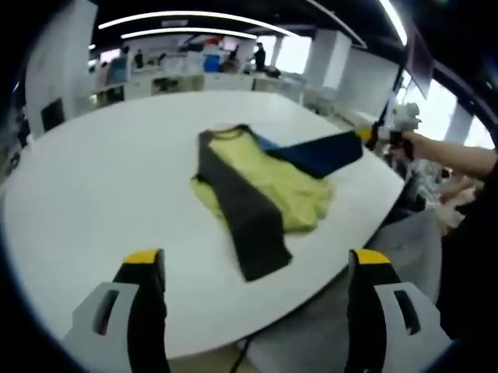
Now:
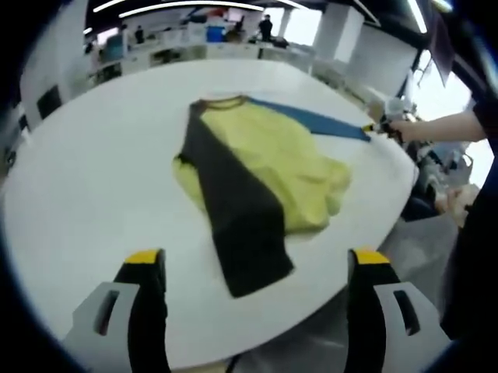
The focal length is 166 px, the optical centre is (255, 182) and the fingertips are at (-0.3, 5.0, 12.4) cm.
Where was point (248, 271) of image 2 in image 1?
[258, 260]
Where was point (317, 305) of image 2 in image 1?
[314, 289]
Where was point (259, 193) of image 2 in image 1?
[263, 203]
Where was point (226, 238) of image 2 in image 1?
[240, 233]
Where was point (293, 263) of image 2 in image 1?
[291, 254]
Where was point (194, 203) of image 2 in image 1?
[210, 211]
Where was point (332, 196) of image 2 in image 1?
[320, 205]
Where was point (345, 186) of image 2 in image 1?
[330, 197]
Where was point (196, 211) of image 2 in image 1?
[212, 217]
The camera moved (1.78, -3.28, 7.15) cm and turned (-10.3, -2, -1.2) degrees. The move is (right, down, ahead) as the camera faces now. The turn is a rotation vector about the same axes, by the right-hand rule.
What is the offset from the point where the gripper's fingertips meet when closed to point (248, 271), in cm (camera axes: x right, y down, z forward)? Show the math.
Match in image 1: (258, 260)
Lens distortion: small
Without the rotation = (258, 260) rotated by (10.3, 2, 1.2) degrees = (262, 226)
Disparity in y = 226 - 271 = -45 px
Pixels from centre = 226 - 182 = 44 px
Depth = (focal length * move down - pixels from centre * move ahead) / disparity = (166 * (-3.28) - 44 * 7.15) / (-45) = (-544.48 - 314.6) / (-45) = -859.08 / (-45) = 19.1 cm
Right of the camera ≈ -0.9 cm
Down from the camera ≈ 11.4 cm
From the fingertips = (right, down, depth) - fingertips = (-0.9, 11.4, 19.1) - (-0.3, 5.0, 12.4) = (-0.6, 6.4, 6.7) cm
Would the fingertips close on that exact spot? no
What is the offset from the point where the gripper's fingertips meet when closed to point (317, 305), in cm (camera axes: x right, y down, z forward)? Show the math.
Match in image 1: (314, 289)
Lens distortion: too large to triangulate
Depth by eye ≈ 16.6 cm
Right of the camera ≈ 8.3 cm
Down from the camera ≈ 16.4 cm
From the fingertips = (right, down, depth) - fingertips = (8.3, 16.4, 16.6) - (-0.3, 5.0, 12.4) = (8.6, 11.4, 4.2) cm
Would the fingertips close on that exact spot? no
